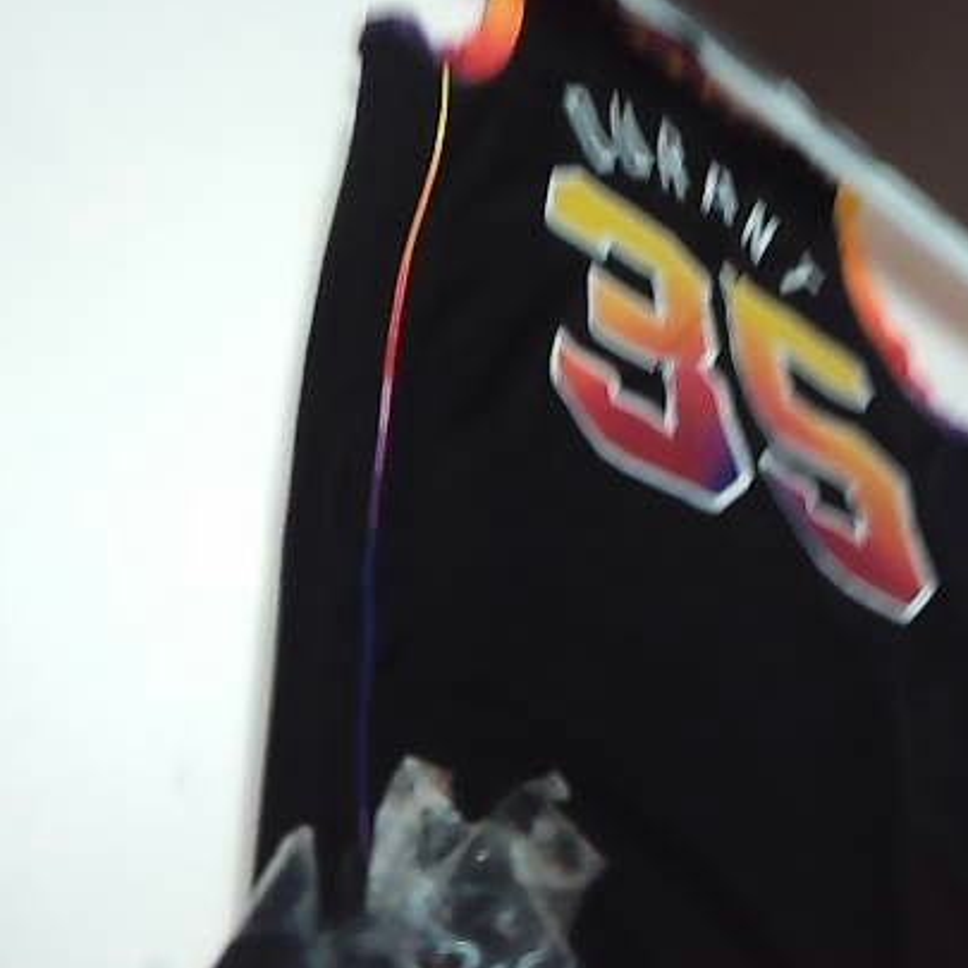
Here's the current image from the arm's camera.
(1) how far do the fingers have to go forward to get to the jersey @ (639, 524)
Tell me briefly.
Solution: Roughly 25.4 cm ahead of the tips.
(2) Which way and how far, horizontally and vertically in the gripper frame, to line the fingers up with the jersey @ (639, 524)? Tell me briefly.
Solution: Shift 7.8 cm right and 12.5 cm down.
